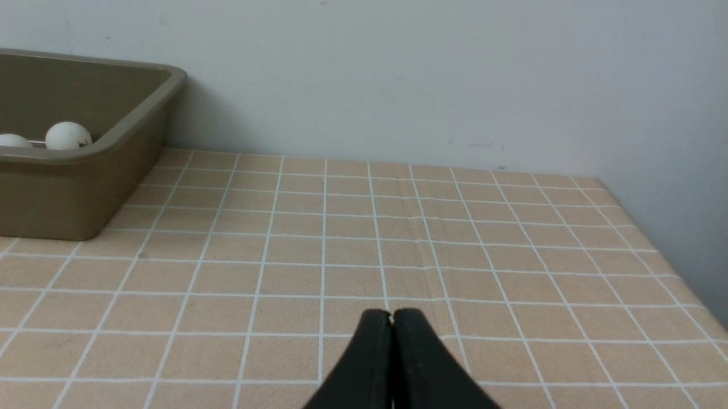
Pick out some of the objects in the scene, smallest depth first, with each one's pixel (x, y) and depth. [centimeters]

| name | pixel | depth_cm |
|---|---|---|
| brown plastic bin | [70, 195] | 37.4 |
| white ball | [9, 140] | 46.5 |
| white ball | [65, 135] | 48.7 |

